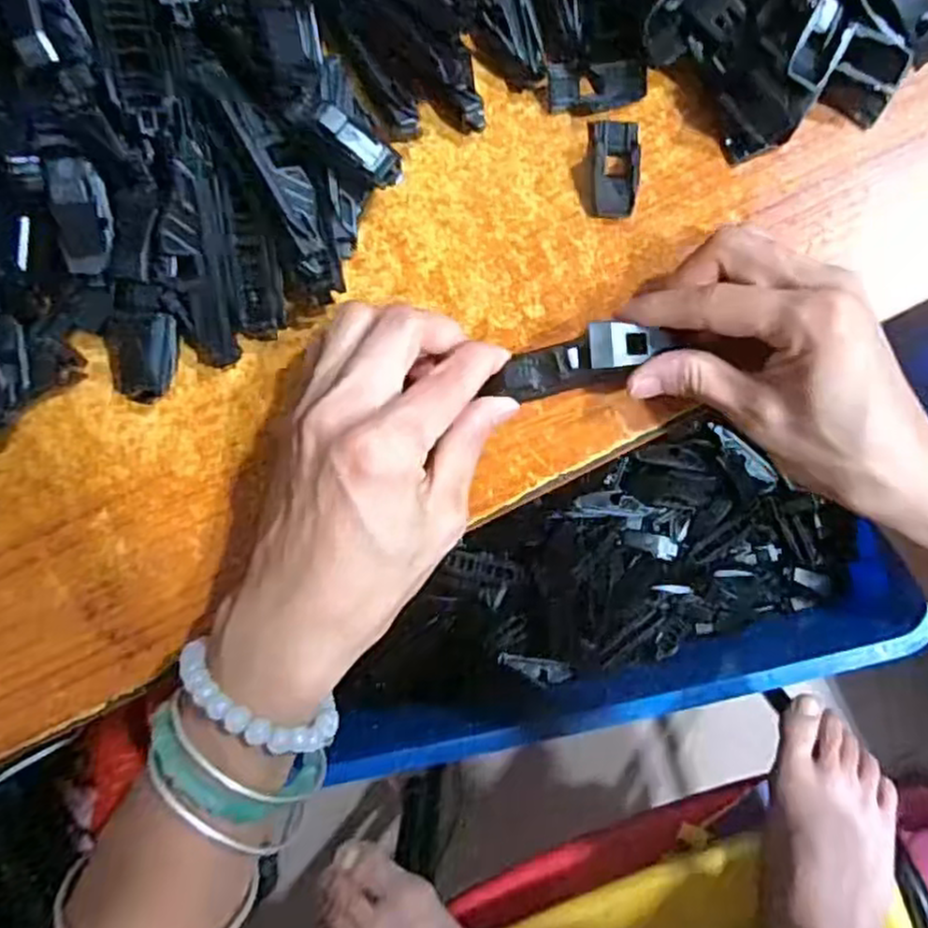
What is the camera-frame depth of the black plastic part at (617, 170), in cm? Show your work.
Edge pixels: (613, 119), (613, 220)
Real span across the line of sight ≈ 4.2 cm
Span in pixels = 220 - 119 = 101 px
Focal length ≈ 730 px
Distance from the camera = focal length * real span / span in pixels = 730 * 4.2 / 101 = 30.4 cm
